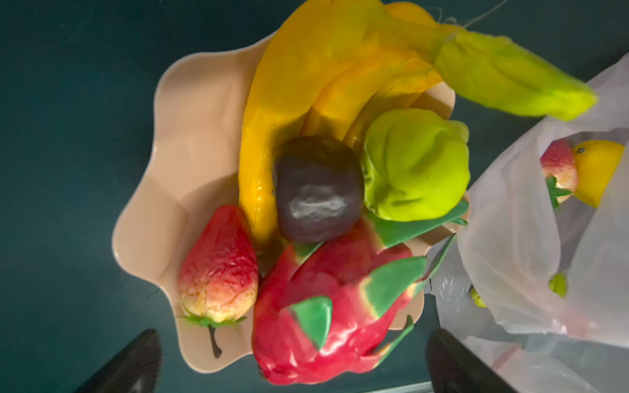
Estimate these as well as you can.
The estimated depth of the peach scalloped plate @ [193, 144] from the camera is 18 centimeters.
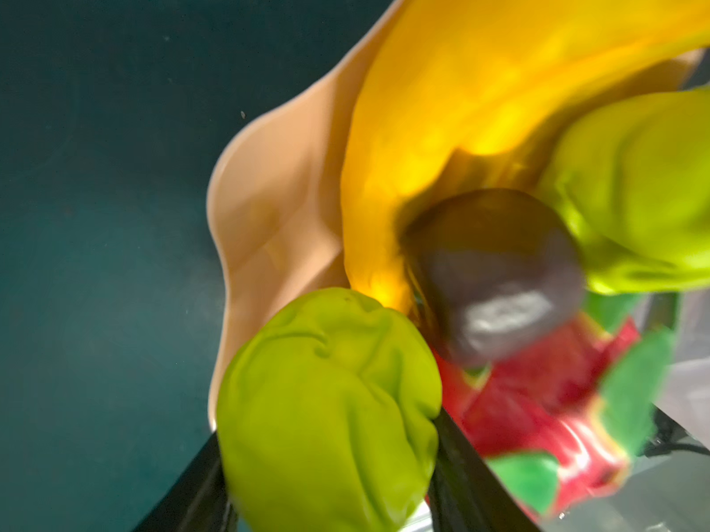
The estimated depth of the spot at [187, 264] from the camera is 16 centimeters.
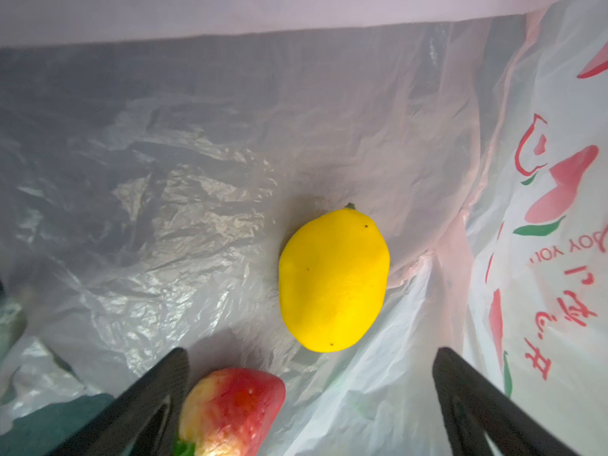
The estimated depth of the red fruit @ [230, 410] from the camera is 14 centimeters.
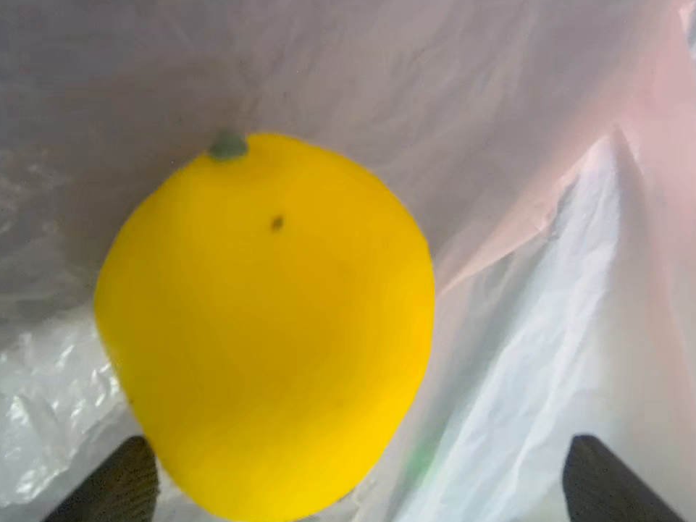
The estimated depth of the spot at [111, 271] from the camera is 9 centimeters.
